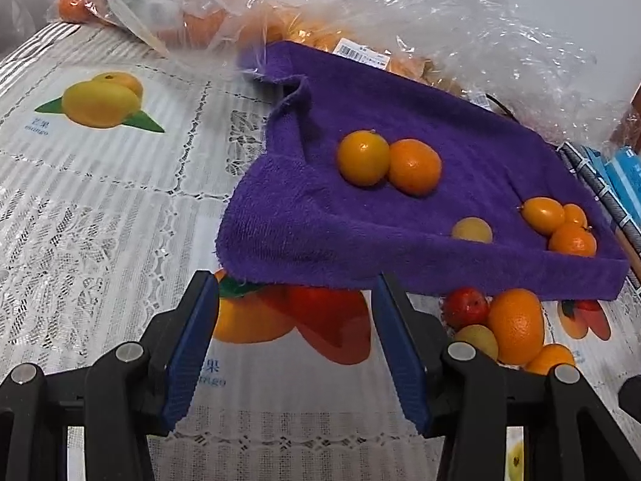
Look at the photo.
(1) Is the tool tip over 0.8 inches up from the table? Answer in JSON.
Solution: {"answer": true}
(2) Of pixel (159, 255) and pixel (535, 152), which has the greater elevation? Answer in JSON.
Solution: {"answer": "pixel (535, 152)"}
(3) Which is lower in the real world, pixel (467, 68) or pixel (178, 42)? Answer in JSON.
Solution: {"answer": "pixel (178, 42)"}
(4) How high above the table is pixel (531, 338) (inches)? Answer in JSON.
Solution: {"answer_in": 1}
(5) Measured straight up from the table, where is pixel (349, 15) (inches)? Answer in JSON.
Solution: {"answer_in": 2}
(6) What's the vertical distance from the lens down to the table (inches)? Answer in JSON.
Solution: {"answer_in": 6}
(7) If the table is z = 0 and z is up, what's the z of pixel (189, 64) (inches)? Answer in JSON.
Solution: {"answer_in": 0}
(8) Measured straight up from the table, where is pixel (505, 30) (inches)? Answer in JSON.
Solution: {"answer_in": 5}
